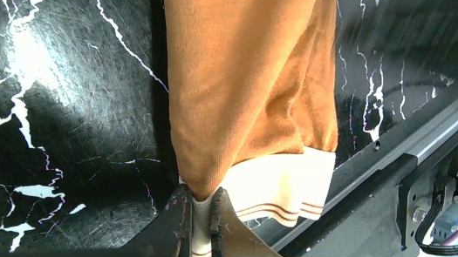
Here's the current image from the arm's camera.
Say whether the arm needs to shift left or right to align with the brown cloth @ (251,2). right
how far in front of the tool tip is the brown cloth, along the approach
(Unit: mm) No need to be exact. 40
